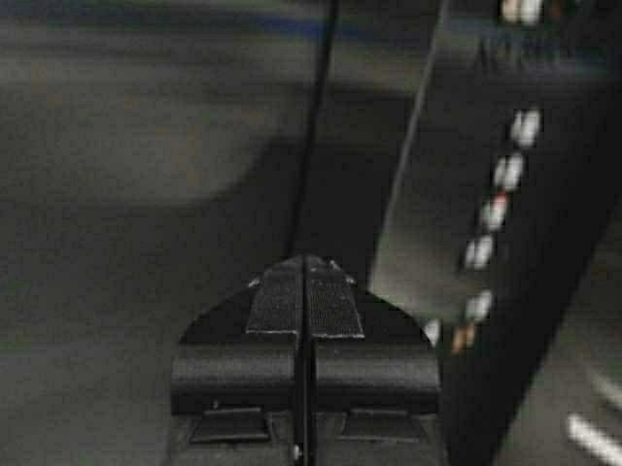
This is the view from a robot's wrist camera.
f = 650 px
> depth of the surface at (226,43)
A rough figure will do.
The camera is separated from the surface at (226,43) by 35 centimeters.
> Q: distance between the surface at (509,211) and the surface at (516,189)? A rough figure will do.
The Euclidean distance from the surface at (509,211) to the surface at (516,189) measures 2 centimeters.
> Camera-to-surface at (509,211) range? A rough figure will do.
By my estimate, the surface at (509,211) is 60 centimeters from the camera.
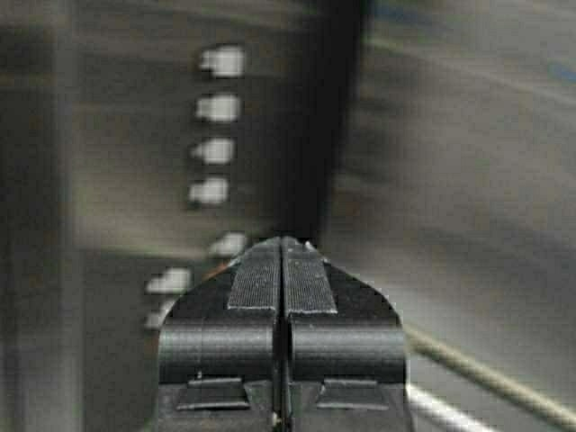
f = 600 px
> depth of the surface at (299,161)
A rough figure will do.
The camera is separated from the surface at (299,161) by 73 centimeters.
> Q: distance between the surface at (73,278) and the surface at (299,161)? A rough figure will do.
The Euclidean distance from the surface at (73,278) to the surface at (299,161) measures 34 centimeters.
> Camera-to-surface at (207,240) range? A rough figure will do.
By my estimate, the surface at (207,240) is 62 centimeters from the camera.
